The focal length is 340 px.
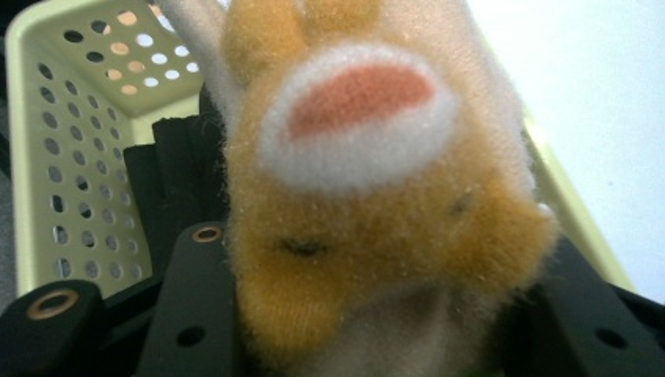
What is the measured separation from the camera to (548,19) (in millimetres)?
243

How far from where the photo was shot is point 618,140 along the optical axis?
214 mm

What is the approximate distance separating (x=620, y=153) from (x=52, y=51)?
0.33m

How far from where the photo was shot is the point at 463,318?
6.6 centimetres

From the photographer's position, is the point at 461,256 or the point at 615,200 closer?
the point at 461,256

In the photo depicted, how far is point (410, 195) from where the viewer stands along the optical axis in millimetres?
53

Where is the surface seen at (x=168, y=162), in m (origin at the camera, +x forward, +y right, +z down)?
(0.188, -0.091, -0.015)

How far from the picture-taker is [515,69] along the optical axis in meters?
0.23

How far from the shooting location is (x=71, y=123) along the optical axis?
177 millimetres

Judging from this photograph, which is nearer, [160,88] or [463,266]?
[463,266]

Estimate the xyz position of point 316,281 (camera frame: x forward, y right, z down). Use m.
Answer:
(0.060, -0.003, 0.016)

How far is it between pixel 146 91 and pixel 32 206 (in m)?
0.11

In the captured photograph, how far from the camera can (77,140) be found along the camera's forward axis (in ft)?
0.58

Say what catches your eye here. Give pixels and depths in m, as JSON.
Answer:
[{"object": "plush toy", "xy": [369, 197], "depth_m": 0.053}, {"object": "perforated basket wall", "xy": [71, 142], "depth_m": 0.172}]

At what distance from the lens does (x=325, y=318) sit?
0.06 m

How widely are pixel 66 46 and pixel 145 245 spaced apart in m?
0.12

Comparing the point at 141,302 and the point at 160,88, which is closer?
the point at 141,302

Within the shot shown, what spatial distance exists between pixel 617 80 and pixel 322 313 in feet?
0.89
